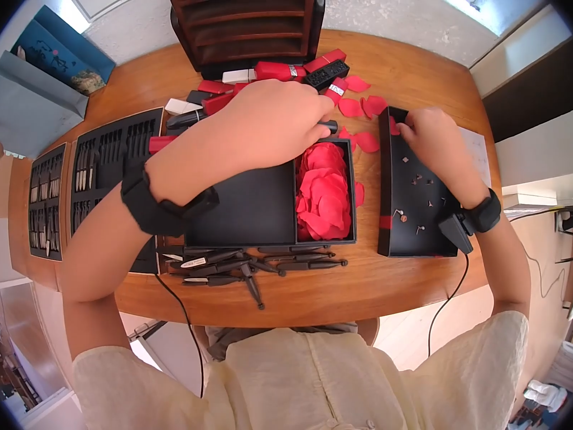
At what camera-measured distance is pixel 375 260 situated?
279mm

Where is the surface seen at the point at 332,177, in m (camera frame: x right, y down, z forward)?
(0.051, -0.042, 0.238)

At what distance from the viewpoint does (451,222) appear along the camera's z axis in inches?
8.33

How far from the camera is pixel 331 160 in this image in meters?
0.252

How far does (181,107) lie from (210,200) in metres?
0.180

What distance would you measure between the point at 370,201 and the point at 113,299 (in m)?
0.346

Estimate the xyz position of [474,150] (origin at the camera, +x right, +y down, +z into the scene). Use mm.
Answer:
(340, -118, 276)

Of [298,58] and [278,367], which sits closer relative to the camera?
[278,367]

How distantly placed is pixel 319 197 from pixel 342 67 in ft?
0.673

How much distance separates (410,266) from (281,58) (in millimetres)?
360

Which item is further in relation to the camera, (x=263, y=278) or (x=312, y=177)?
(x=263, y=278)

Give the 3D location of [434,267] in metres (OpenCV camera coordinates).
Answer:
(0.234, 0.083, 0.282)

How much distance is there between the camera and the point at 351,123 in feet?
0.942

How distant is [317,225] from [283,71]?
0.685ft

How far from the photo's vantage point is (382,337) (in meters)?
0.990

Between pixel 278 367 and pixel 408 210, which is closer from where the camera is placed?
pixel 278 367

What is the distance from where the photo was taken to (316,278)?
277 mm

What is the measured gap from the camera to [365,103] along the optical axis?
282mm

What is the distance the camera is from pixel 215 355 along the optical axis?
1.283ft

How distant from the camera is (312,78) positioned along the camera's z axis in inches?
10.48

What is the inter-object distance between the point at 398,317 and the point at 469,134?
1.010 metres
